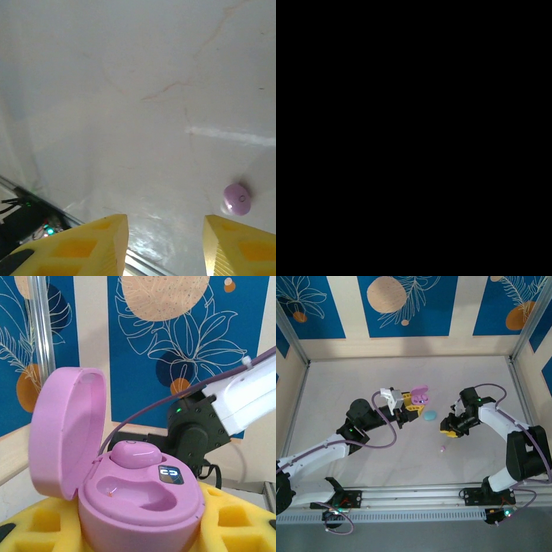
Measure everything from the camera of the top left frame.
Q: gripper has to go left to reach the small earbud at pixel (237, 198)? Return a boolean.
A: False
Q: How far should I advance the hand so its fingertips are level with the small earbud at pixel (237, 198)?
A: Approx. 50mm
